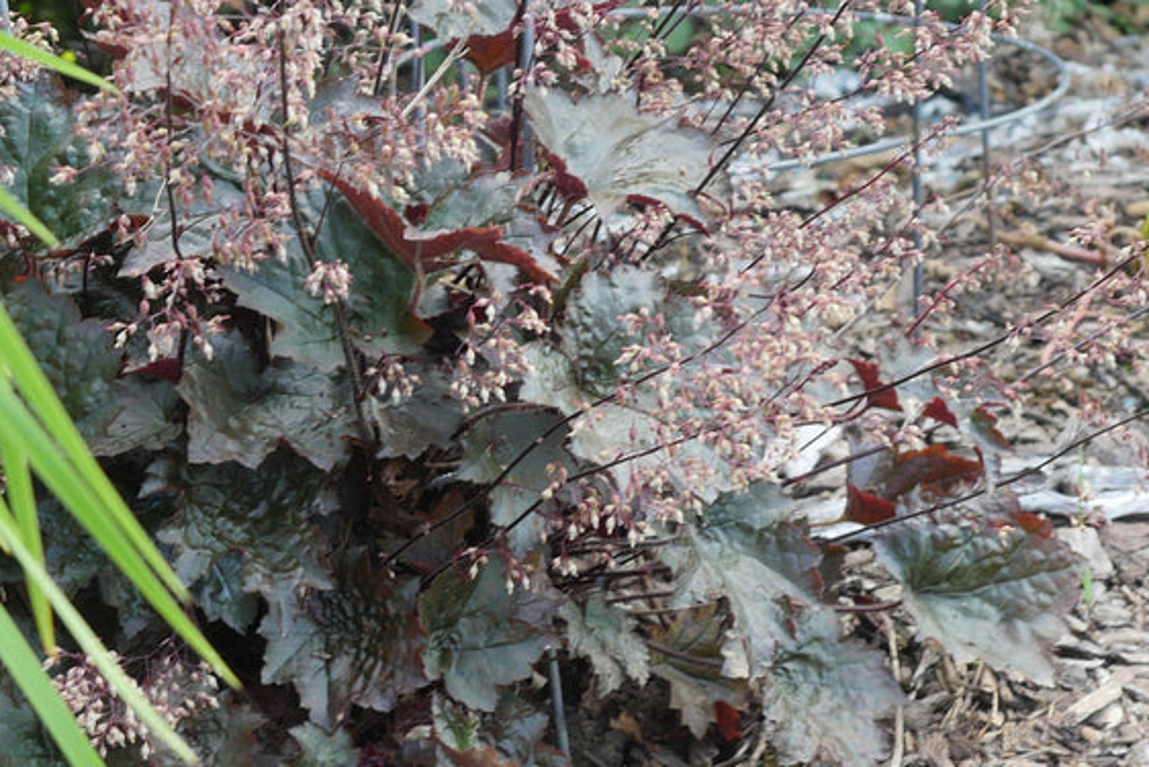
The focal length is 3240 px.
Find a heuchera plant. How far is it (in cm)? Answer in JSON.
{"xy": [487, 236], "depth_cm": 116.6}
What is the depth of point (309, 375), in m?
1.186
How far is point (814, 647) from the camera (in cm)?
125.7
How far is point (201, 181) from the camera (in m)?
1.163
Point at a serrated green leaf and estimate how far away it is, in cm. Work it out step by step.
Pixel: (986, 583)
Edge pixels: (890, 524), (1064, 633)
Apparent size = sqrt((1064 - 890)^2 + (633 - 524)^2) = 205 px
Real size ≈ 8.1 cm
Depth = focal length * real size / apparent size = 3240 * 8.1 / 205 = 128.0 cm
